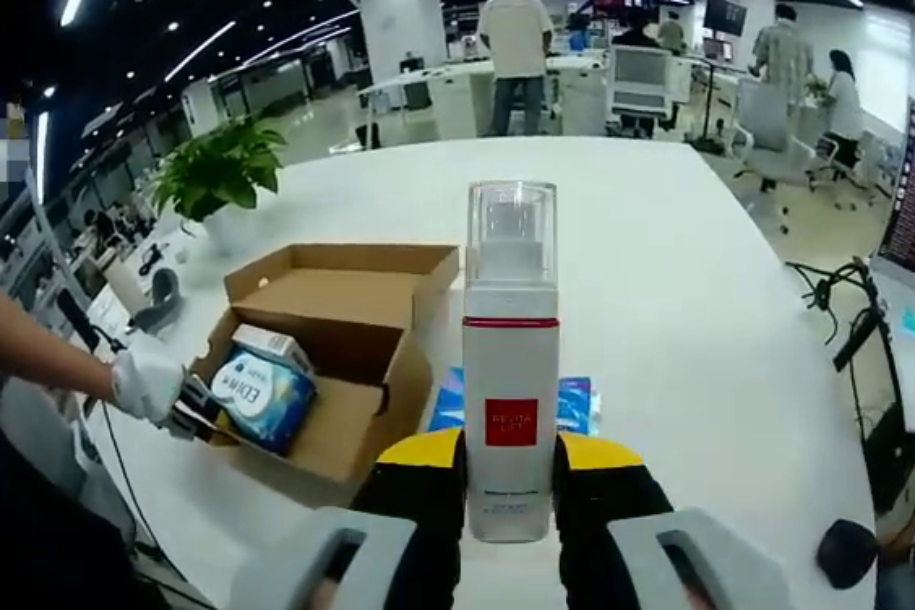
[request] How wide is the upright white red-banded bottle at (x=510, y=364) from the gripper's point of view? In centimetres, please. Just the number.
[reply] 2.6
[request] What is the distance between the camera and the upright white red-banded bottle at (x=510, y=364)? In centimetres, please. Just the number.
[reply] 9.2
